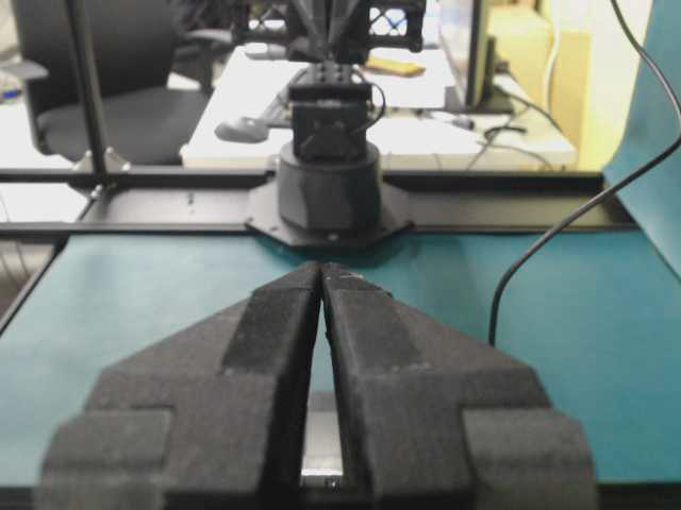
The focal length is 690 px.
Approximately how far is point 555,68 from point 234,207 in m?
1.150

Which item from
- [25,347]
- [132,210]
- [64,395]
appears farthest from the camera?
[132,210]

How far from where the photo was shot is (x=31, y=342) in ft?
1.890

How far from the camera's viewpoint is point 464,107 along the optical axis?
4.185 feet

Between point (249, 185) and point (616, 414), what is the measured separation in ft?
1.703

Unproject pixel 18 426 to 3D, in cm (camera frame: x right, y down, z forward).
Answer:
(-22.6, 11.6, 49.4)

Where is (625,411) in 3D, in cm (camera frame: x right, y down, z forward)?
(22.3, 11.4, 53.1)

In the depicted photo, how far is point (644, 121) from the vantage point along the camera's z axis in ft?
2.344

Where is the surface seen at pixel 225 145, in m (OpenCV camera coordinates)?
(-0.167, -0.181, 1.049)

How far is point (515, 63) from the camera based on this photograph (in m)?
1.682

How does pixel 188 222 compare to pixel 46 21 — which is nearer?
pixel 188 222

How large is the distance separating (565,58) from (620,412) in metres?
1.329

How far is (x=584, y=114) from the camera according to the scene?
5.555 ft

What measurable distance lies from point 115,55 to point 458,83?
3.234ft

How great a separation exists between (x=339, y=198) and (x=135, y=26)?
1.422m

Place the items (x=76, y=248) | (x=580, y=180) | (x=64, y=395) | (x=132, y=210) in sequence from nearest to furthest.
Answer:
(x=64, y=395)
(x=76, y=248)
(x=132, y=210)
(x=580, y=180)

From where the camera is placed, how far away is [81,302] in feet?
2.068

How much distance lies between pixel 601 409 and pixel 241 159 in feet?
2.139

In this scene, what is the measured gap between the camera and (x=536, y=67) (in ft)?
5.535

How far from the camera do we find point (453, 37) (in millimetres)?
1388

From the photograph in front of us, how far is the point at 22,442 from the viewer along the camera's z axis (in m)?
0.481

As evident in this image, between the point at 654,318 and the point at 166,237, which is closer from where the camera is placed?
the point at 654,318

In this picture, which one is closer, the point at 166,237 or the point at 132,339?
the point at 132,339
